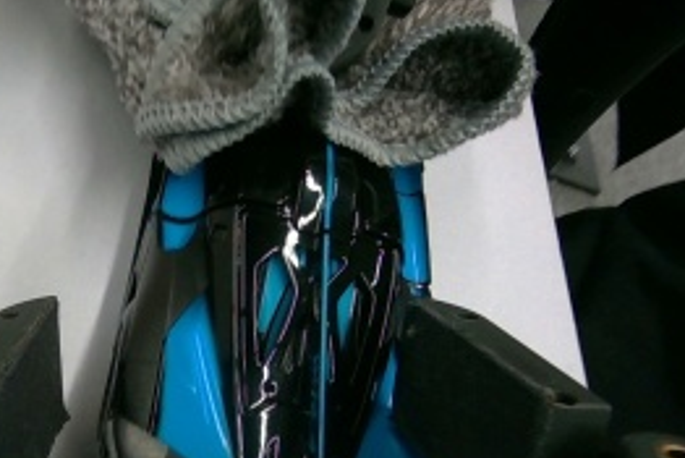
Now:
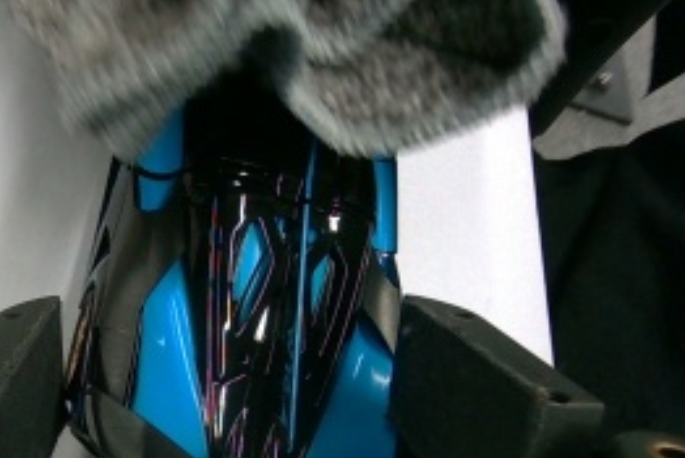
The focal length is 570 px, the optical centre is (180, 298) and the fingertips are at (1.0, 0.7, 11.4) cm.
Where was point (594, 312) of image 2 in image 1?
[602, 361]
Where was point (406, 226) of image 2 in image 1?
[438, 261]
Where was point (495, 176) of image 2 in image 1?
[520, 219]
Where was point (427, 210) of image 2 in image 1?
[457, 249]
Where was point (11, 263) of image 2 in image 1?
[52, 283]
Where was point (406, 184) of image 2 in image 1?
[436, 221]
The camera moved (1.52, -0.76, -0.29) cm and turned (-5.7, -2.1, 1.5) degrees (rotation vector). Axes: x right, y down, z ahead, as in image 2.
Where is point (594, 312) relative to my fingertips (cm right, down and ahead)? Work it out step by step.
Match in image 1: (602, 361)
Lens distortion: small
With the camera's turn undone = (602, 361) rotated by (5.7, 2.1, -1.5) degrees = (634, 293)
Disparity in x = 634 − 594 = 40 px
Pixels from centre = 634 − 180 = 454 px
Depth = (focal length × move right − pixels from centre × move ahead) / disparity = (570 × 1.52 − 454 × (-0.29)) / 40 = (866.4 − (-131.66)) / 40 = 998.06 / 40 = 25.0 cm
Right of the camera ≈ 18.4 cm
Down from the camera ≈ 0.6 cm
From the fingertips = (right, down, depth) − fingertips = (18.4, 0.6, 25.0) − (1.0, 0.7, 11.4) = (17.4, -0.1, 13.6) cm
Between the fingers? no
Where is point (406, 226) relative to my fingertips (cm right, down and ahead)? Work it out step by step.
Match in image 1: (438, 261)
Lens distortion: small
With the camera's turn undone = (438, 261) rotated by (5.7, 2.1, -1.5) degrees = (465, 195)
Disparity in x = 465 − 406 = 59 px
Pixels from centre = 465 − 180 = 285 px
Depth = (focal length × move right − pixels from centre × move ahead) / disparity = (570 × 1.52 − 285 × (-0.29)) / 59 = (866.4 − (-82.65)) / 59 = 949.05 / 59 = 16.1 cm
Right of the camera = (x − centre x) × depth / focal length = (406 − 180) × 16.1 / 570 = 6.4 cm
Down from the camera = (y − centre y) × depth / focal length = (226 − 298) × 16.1 / 570 = -2.0 cm
From the fingertips = (right, down, depth) − fingertips = (6.4, -2.0, 16.1) − (1.0, 0.7, 11.4) = (5.4, -2.7, 4.7) cm
Between the fingers? no
